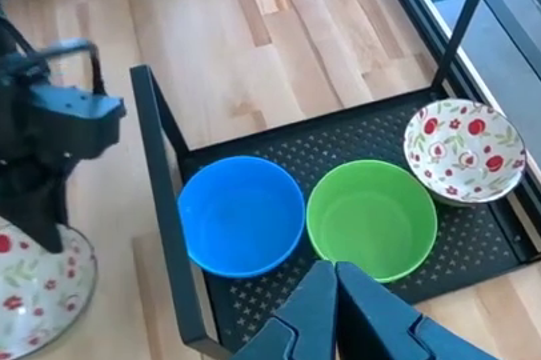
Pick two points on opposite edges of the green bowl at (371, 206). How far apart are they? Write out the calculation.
Real size ≈ 12.1 cm
Edges: (312, 192), (433, 242)
Apparent size = √((433 − 312)² + (242 − 192)²) = 131 px
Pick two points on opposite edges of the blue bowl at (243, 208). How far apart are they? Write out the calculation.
Real size ≈ 11.7 cm
Edges: (230, 157), (257, 275)
Apparent size = √((257 − 230)² + (275 − 157)²) = 121 px
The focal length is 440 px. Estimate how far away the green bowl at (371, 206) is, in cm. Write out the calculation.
Depth = focal length × real size ÷ apparent size = 440 × 12.1 ÷ 131 = 40.6 cm
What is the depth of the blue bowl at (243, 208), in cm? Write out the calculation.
Depth = focal length × real size ÷ apparent size = 440 × 11.7 ÷ 121 = 42.5 cm
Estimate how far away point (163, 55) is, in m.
0.55
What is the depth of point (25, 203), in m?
0.31
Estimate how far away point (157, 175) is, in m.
0.30
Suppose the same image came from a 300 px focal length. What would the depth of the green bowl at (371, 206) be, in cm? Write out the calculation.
Depth = focal length × real size ÷ apparent size = 300 × 12.1 ÷ 131 = 27.7 cm
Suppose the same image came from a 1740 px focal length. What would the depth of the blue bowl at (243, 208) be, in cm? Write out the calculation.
Depth = focal length × real size ÷ apparent size = 1740 × 11.7 ÷ 121 = 168.2 cm
